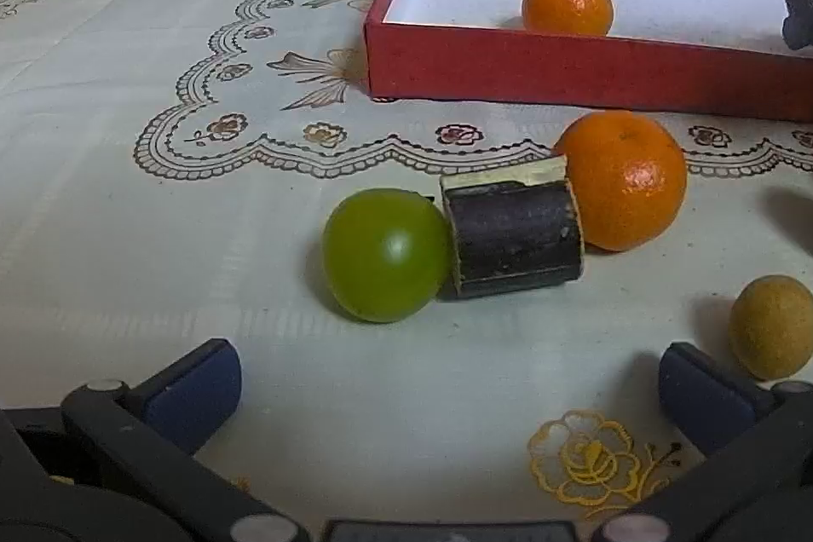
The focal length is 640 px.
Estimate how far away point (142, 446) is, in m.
0.074
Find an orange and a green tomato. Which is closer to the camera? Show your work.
Orange: at (627, 172), depth: about 17.2 cm
Green tomato: at (385, 241), depth: about 15.1 cm
Depths: 15.1 < 17.2
Answer: green tomato
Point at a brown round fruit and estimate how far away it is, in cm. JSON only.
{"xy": [774, 318], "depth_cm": 13.8}
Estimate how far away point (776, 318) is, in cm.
13.8
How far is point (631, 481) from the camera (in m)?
0.124
